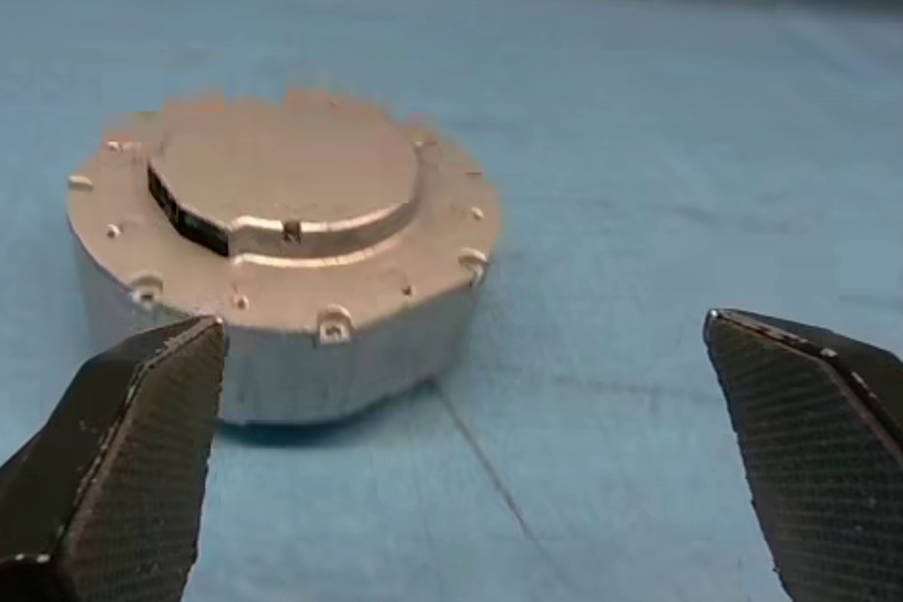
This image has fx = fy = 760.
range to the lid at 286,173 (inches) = 7.2
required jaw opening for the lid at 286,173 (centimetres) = 9.8
